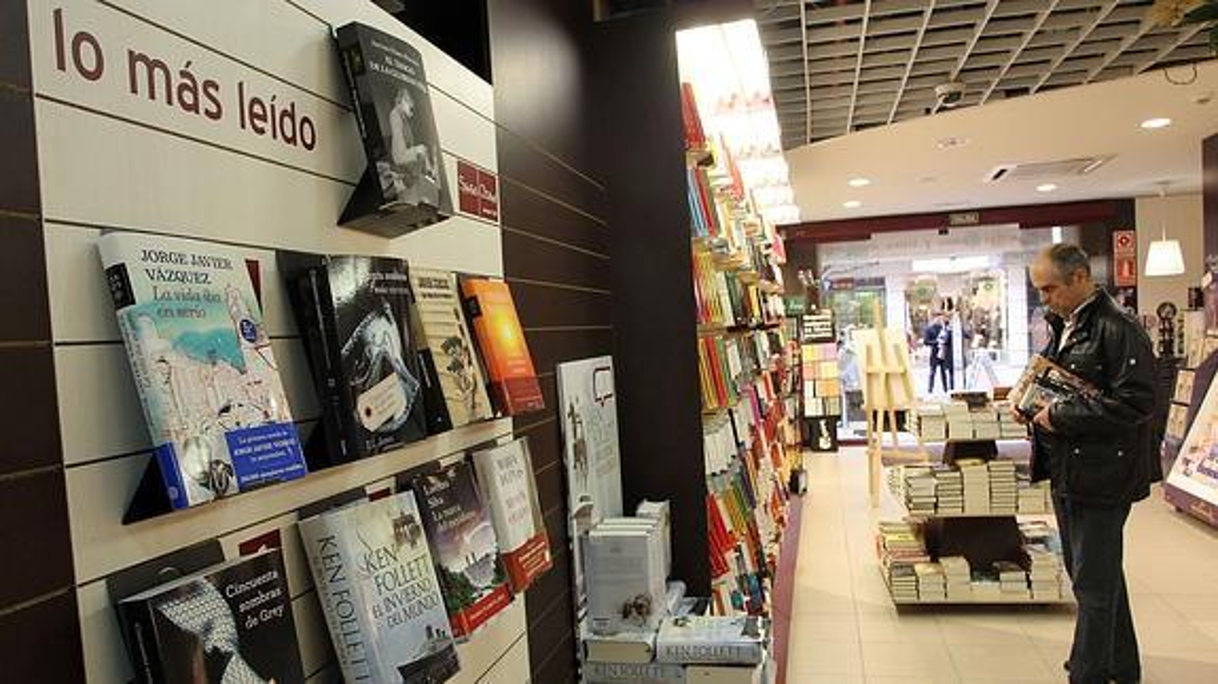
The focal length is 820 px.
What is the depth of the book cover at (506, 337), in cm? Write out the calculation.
Edges: (479, 276), (524, 414)
Actual size ≈ 29.4 cm
Size in the image = √((524 - 479)² + (414 - 276)²) = 145 px
Distance = focal length · actual size / size in the image = 820 · 29.4 / 145 = 166.3 cm
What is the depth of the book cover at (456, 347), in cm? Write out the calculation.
Edges: (425, 268), (468, 424)
Actual size ≈ 28.9 cm
Size in the image = √((468 - 425)² + (424 - 268)²) = 162 px
Distance = focal length · actual size / size in the image = 820 · 28.9 / 162 = 146.3 cm
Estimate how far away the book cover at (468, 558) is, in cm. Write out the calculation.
Edges: (439, 463), (485, 621)
Actual size ≈ 29.2 cm
Size in the image = √((485 - 439)² + (621 - 463)²) = 165 px
Distance = focal length · actual size / size in the image = 820 · 29.2 / 165 = 145.1 cm
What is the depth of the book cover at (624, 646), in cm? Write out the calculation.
Edges: (585, 648), (654, 648)
Actual size ≈ 19.4 cm
Size in the image = 654 - 585 = 69 px
Distance = focal length · actual size / size in the image = 820 · 19.4 / 69 = 230.6 cm
